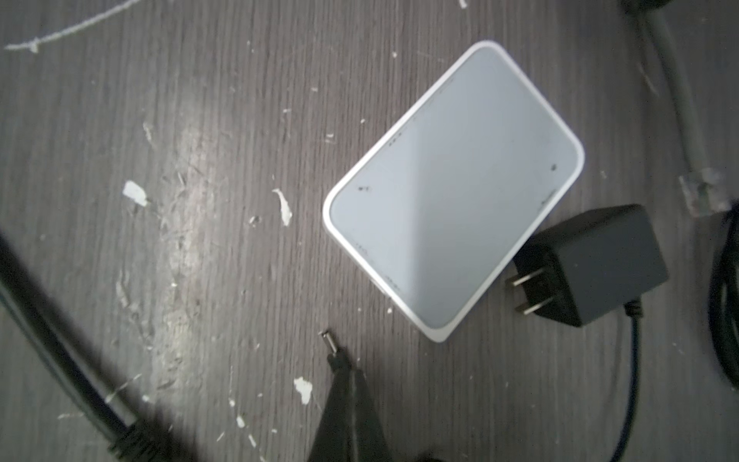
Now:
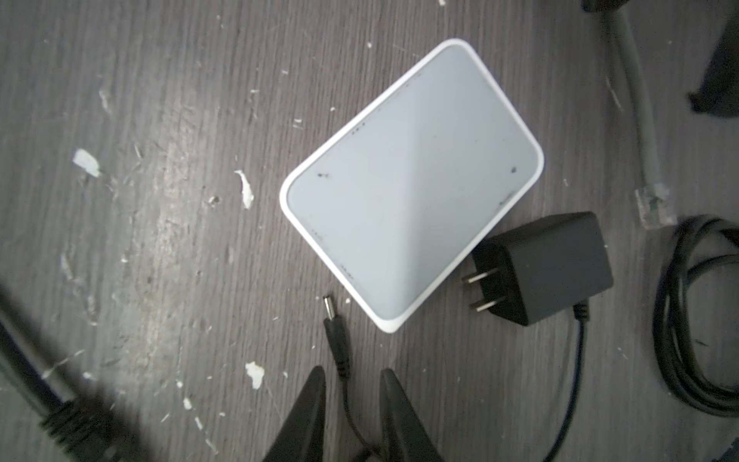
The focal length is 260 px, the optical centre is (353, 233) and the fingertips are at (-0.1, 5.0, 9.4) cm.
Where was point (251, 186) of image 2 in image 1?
[288, 203]
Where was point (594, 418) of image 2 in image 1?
[653, 419]
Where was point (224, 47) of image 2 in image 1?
[255, 71]
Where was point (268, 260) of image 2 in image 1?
[309, 275]
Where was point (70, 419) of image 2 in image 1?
[135, 442]
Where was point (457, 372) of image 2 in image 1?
[505, 377]
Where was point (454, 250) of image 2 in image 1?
[498, 254]
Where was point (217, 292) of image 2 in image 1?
[262, 310]
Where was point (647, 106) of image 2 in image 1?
[686, 90]
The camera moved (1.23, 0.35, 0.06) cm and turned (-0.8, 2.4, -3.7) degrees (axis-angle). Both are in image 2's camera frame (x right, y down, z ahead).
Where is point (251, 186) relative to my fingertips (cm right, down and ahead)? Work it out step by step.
In image 1: (288, 203)
Lens distortion: small
Corrected for the turn = (288, 203) rotated by (0.8, -2.4, 3.7) degrees = (278, 194)
Parallax in x = 278 - 251 = 27 px
Pixels from centre = 278 - 353 = -75 px
Depth = (focal length * move right - pixels from centre * move ahead) / parallax = (260 * 1.23 - (-75) * 0.06) / 27 = (319.8 - (-4.5)) / 27 = 324.3 / 27 = 12.0 cm
Right of the camera ~ -4.7 cm
Down from the camera ~ -2.0 cm
From the fingertips = (right, down, depth) - fingertips = (-4.7, -2.0, 12.0) - (-0.1, 5.0, 9.4) = (-4.6, -7.0, 2.6) cm
If I closed now, would that point be between the fingertips? no
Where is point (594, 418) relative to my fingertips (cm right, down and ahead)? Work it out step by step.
In image 1: (653, 419)
Lens distortion: small
Corrected for the turn = (653, 419) rotated by (0.8, -2.4, 3.7) degrees = (614, 423)
Parallax in x = 614 - 594 = 20 px
Pixels from centre = 614 - 353 = 261 px
Depth = (focal length * move right - pixels from centre * move ahead) / parallax = (260 * 1.23 - 261 * 0.06) / 20 = (319.8 - 15.66) / 20 = 304.14 / 20 = 15.2 cm
Right of the camera ~ 14.2 cm
Down from the camera ~ 10.2 cm
From the fingertips = (right, down, depth) - fingertips = (14.2, 10.2, 15.2) - (-0.1, 5.0, 9.4) = (14.3, 5.2, 5.8) cm
If I closed now, would that point be between the fingertips? no
